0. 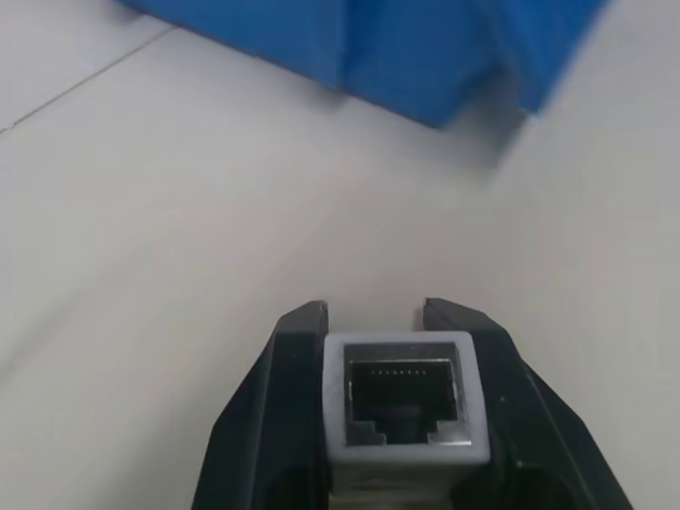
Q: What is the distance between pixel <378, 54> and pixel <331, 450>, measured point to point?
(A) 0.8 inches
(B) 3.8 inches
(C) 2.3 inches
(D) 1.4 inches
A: B
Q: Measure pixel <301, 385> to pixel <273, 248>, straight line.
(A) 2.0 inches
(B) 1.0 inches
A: A
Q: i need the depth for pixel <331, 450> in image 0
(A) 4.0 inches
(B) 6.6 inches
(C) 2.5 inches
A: C
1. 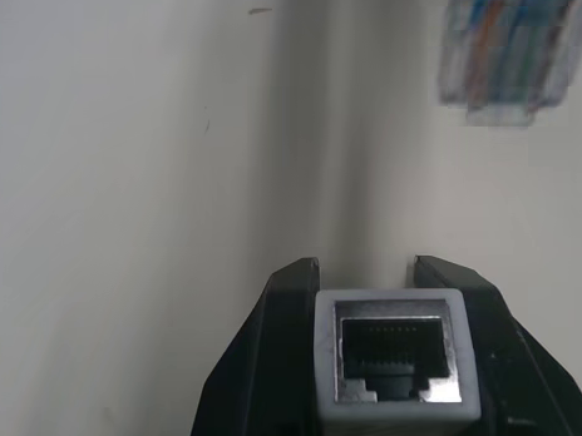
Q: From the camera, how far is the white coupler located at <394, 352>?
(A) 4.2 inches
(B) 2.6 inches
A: B
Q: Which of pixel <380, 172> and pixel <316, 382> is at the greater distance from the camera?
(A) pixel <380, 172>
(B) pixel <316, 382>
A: A
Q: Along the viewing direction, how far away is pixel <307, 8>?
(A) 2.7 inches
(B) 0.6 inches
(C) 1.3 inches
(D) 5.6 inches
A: D
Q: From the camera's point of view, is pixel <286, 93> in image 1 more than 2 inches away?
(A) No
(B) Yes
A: B
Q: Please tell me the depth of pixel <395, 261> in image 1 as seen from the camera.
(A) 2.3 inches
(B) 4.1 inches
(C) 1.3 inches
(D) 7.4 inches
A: B
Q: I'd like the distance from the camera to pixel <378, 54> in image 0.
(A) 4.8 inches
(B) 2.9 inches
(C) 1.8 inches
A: A
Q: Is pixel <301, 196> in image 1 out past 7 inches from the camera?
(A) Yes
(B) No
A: B
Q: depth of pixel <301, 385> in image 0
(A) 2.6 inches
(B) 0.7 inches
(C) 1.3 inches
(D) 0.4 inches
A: A
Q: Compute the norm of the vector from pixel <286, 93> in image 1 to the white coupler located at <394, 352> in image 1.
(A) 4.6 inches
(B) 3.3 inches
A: B
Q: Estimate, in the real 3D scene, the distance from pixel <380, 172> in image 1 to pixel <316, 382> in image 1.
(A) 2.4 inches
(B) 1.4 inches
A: A
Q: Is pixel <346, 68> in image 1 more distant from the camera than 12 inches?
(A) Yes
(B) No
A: B
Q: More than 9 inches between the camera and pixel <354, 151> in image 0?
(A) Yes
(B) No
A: B
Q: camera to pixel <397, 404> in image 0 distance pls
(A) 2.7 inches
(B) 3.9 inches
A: A
